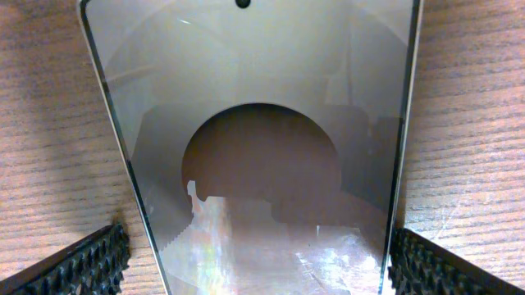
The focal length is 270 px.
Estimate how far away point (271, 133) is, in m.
0.077
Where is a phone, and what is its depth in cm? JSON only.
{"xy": [256, 87], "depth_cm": 7.2}
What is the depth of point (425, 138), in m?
0.080
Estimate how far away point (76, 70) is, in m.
0.074
